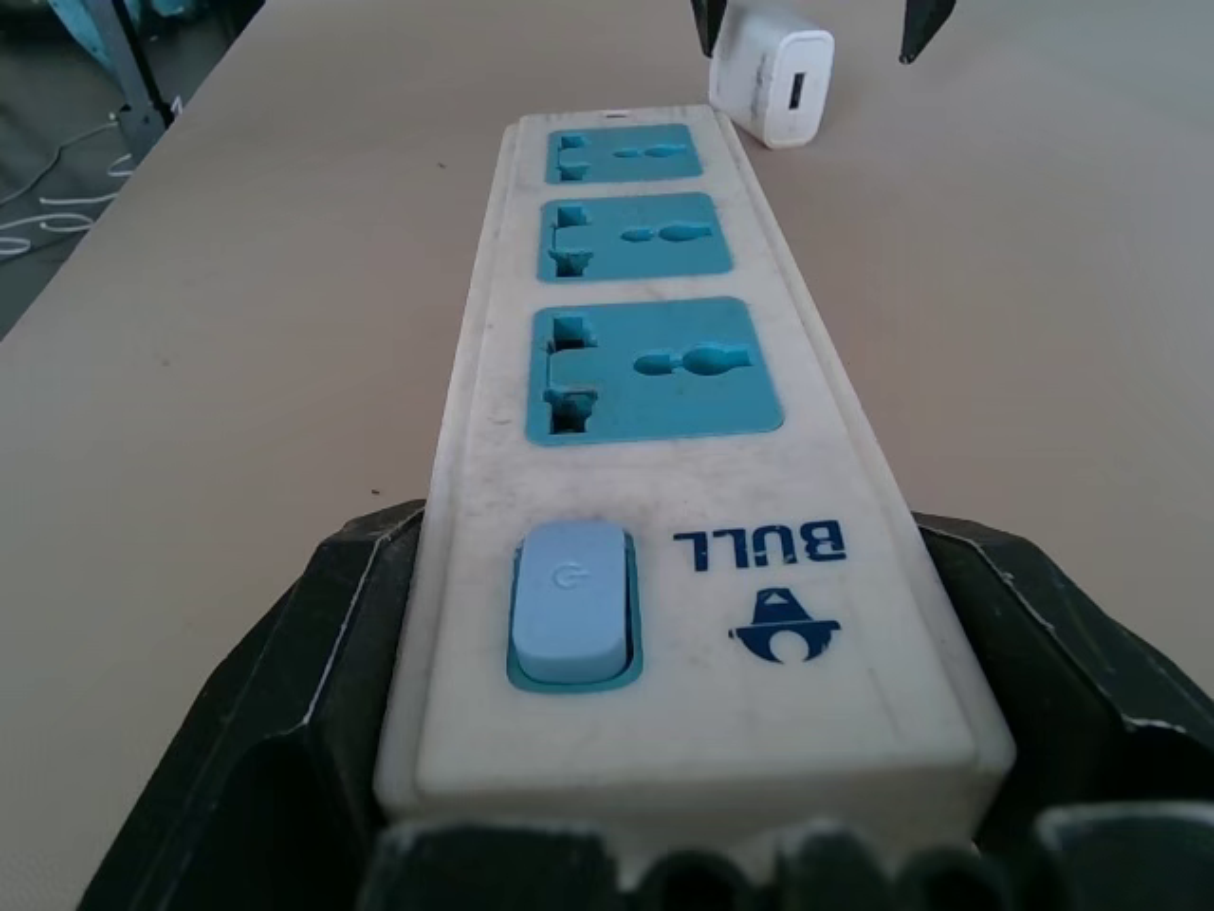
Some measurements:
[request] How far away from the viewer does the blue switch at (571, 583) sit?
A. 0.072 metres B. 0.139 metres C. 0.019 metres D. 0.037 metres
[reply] A
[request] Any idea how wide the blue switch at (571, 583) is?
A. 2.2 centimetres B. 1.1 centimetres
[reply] B
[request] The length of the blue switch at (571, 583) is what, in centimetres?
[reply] 1.7 centimetres
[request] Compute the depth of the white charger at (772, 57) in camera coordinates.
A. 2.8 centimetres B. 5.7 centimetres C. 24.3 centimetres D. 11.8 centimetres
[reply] C
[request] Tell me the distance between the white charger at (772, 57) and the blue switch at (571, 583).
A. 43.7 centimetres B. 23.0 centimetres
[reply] B
